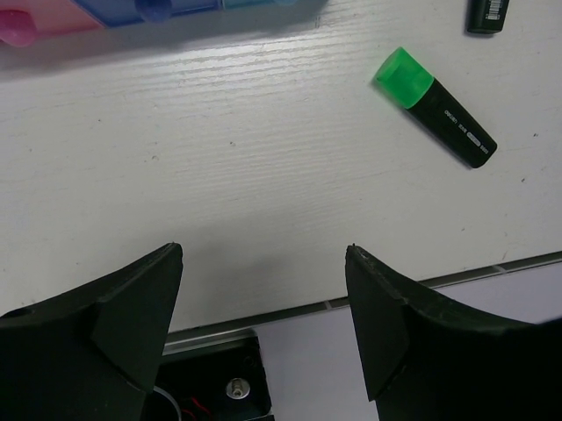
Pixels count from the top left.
Pixel (x=134, y=360) — depth? Give it in cm. -> approx. 10.2 centimeters
So how far is pixel (x=311, y=315) from pixel (x=299, y=48)? Give it in cm. -> approx. 19.8 centimeters
Is pixel (x=299, y=48) further back in the scene than pixel (x=172, y=360)? Reply YES or NO. -> NO
